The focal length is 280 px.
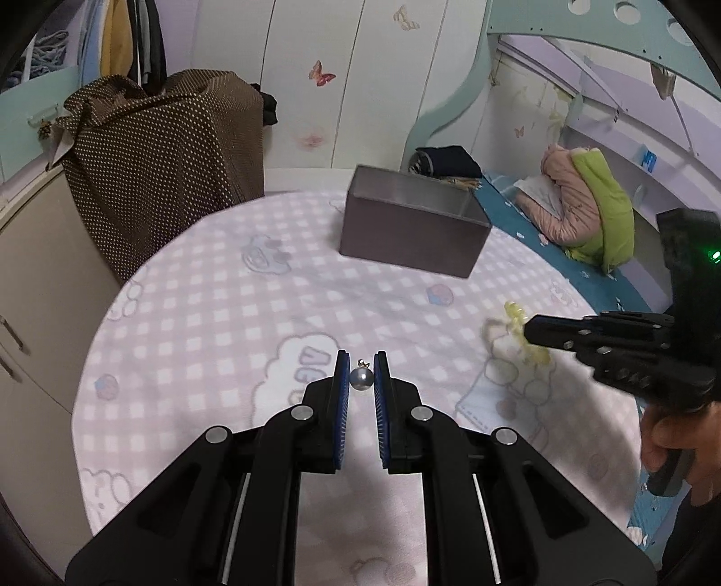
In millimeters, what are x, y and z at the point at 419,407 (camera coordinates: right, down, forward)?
(19, 38, 82)

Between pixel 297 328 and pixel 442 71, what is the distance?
148.8 cm

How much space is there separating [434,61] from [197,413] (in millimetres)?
1565

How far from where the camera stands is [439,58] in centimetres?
98.5

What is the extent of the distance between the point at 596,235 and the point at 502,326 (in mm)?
1202

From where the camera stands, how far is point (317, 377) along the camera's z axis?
0.179 meters

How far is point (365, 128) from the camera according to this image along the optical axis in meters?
1.224

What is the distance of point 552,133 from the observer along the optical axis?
4.382ft

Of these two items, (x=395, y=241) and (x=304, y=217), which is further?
(x=304, y=217)

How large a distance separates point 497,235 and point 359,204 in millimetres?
252

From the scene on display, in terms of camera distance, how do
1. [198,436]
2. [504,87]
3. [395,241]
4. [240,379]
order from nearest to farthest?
1. [198,436]
2. [240,379]
3. [395,241]
4. [504,87]

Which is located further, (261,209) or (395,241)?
(261,209)

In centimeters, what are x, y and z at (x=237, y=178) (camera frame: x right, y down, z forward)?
(-33.9, -30.5, 66.0)

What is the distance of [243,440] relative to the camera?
0.234 ft

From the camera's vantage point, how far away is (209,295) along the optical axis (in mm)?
213

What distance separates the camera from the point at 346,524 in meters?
0.110

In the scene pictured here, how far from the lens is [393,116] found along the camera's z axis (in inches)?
47.29

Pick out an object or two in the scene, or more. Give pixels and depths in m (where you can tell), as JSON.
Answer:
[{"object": "round table", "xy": [203, 316], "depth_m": 0.196}, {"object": "bracelet", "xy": [517, 314]}, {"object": "small grey pearl earring", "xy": [360, 378], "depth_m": 0.120}, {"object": "dark grey box", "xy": [411, 235], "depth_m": 0.256}]
